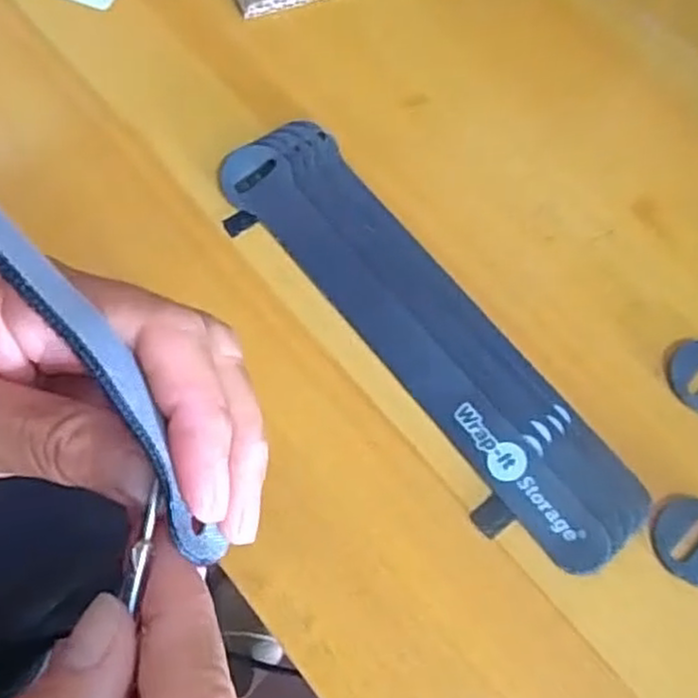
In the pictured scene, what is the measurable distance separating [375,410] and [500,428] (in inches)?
1.72

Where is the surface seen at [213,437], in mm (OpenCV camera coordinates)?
(-30, 20, 166)

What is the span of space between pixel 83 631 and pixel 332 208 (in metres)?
0.18

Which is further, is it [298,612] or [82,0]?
[82,0]

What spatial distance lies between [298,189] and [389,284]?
5.4 cm

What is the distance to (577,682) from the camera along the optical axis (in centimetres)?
22.9

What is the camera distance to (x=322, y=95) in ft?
1.04

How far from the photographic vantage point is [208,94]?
0.32 m

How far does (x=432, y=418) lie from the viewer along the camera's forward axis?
262mm

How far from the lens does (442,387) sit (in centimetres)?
26.3

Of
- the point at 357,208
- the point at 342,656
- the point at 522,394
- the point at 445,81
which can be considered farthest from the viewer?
the point at 445,81

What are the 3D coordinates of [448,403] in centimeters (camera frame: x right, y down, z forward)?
(3.5, 1.9, 26.1)

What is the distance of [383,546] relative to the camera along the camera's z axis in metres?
0.24

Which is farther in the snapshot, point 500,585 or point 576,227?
point 576,227

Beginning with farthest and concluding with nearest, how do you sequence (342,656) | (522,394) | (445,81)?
(445,81)
(522,394)
(342,656)

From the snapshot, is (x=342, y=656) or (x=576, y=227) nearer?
(x=342, y=656)

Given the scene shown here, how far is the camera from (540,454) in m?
0.25

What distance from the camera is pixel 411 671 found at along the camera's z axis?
229 mm

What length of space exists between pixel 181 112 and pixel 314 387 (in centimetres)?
13.6

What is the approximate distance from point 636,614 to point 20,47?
1.092 ft

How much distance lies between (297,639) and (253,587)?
0.070 feet

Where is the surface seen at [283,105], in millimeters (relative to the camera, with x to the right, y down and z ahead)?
(-28, -104, 315)

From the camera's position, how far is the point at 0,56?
1.053ft
